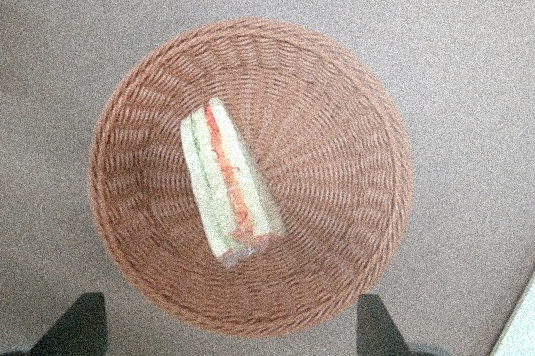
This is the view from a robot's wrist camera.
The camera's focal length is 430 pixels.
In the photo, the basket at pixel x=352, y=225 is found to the right of the gripper.
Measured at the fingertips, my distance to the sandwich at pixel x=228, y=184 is 18.0 centimeters.
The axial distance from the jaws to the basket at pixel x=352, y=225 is 26.0 centimeters.
